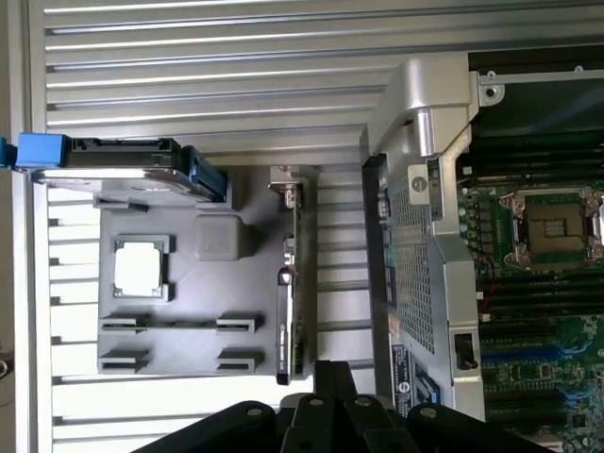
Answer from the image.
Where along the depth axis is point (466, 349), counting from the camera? I'd say 20.3 centimetres.
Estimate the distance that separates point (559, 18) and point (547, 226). Around 22.1 centimetres.
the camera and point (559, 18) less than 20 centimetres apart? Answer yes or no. No
